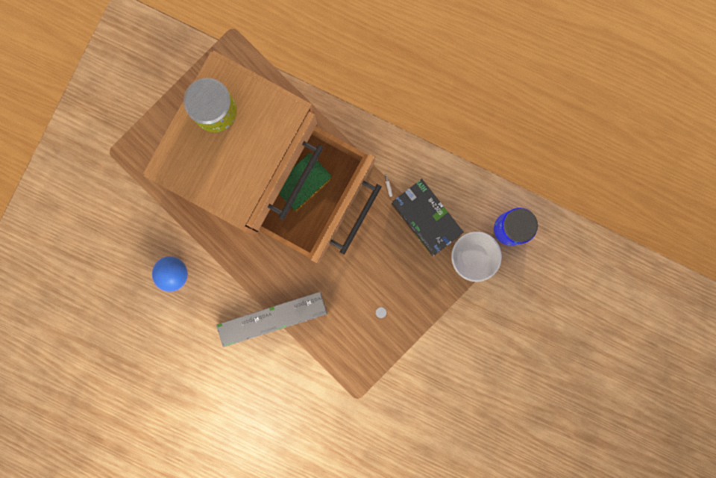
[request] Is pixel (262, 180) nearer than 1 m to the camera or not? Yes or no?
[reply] no
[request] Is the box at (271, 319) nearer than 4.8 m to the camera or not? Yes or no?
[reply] yes
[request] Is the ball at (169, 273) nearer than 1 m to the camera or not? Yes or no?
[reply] no
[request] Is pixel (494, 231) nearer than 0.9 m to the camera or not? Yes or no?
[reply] no
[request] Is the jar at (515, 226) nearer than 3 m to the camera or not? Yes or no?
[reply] yes
